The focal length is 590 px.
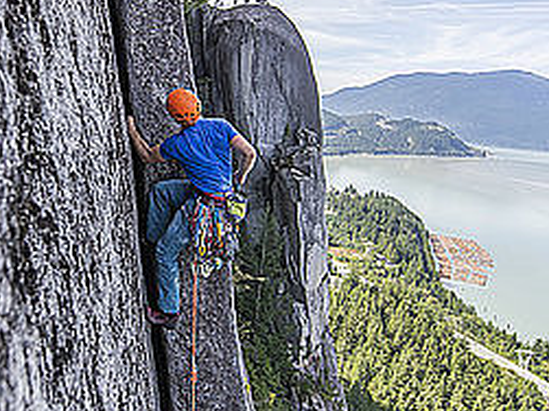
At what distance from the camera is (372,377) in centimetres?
3980

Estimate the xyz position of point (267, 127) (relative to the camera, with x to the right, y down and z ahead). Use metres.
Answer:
(-0.19, -1.52, 11.40)

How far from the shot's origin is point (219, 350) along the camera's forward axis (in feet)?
14.7

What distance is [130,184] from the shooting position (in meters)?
3.22

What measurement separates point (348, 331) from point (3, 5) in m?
41.9

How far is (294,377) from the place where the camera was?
12.6m

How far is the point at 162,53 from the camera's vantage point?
13.1 ft

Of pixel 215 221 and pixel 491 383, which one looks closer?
pixel 215 221

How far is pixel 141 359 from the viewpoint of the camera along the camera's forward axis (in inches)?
107

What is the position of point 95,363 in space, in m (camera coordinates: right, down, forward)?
(-0.52, 0.45, 1.66)

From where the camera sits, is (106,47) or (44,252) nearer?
(44,252)

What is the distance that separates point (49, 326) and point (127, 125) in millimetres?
2362

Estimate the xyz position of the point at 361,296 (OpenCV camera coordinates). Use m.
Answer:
(5.90, 6.40, 44.94)

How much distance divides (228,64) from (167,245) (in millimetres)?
7640

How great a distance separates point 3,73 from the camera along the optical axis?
1.12 m

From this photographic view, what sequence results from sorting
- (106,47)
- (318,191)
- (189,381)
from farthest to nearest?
(318,191), (189,381), (106,47)

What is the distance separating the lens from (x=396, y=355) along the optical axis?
41970 mm

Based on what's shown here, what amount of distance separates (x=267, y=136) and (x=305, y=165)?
121cm

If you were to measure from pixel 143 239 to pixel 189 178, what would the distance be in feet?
1.67

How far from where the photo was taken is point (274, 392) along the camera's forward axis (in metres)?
11.8

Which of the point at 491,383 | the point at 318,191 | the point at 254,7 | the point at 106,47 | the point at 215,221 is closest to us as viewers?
the point at 106,47

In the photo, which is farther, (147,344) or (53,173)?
(147,344)

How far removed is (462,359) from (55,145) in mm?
44353
